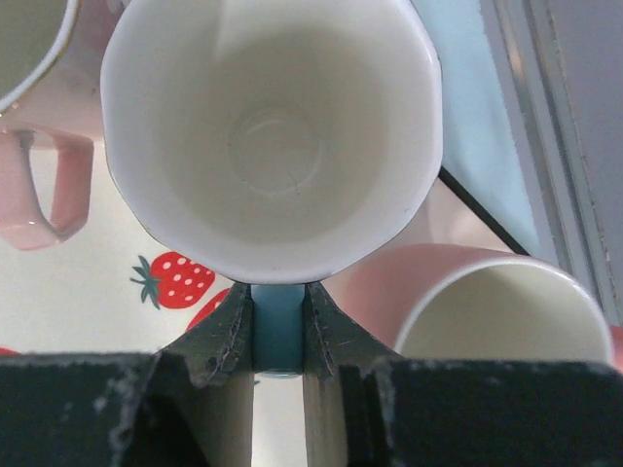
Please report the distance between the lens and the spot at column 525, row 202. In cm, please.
about 25.9 centimetres
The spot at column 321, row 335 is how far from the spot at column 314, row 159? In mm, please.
about 73 millimetres
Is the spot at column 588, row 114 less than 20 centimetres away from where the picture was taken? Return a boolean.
false
